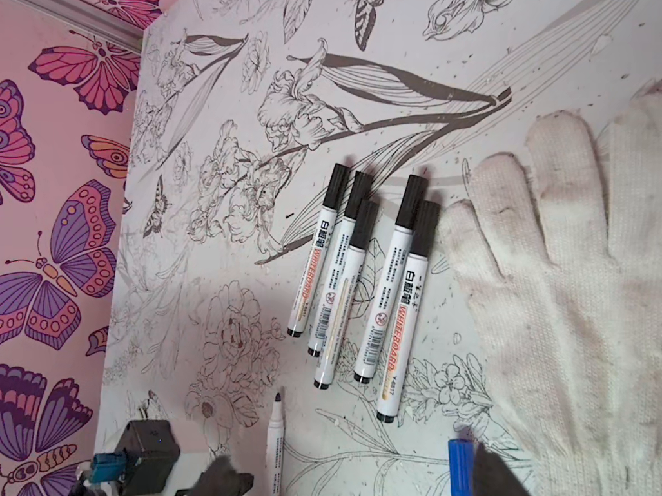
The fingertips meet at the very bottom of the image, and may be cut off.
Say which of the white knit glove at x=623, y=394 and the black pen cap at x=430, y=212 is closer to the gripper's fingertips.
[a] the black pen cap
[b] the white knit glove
b
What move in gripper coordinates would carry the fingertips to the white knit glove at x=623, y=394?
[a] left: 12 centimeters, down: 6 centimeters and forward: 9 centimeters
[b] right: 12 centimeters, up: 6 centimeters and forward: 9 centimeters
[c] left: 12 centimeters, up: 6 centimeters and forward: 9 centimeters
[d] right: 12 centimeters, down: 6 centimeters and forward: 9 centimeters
d
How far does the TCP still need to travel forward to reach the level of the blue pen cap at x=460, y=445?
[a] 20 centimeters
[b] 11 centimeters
b
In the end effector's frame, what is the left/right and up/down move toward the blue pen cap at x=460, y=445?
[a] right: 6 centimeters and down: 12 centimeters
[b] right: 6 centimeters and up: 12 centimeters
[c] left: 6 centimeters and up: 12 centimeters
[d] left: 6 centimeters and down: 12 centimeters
a
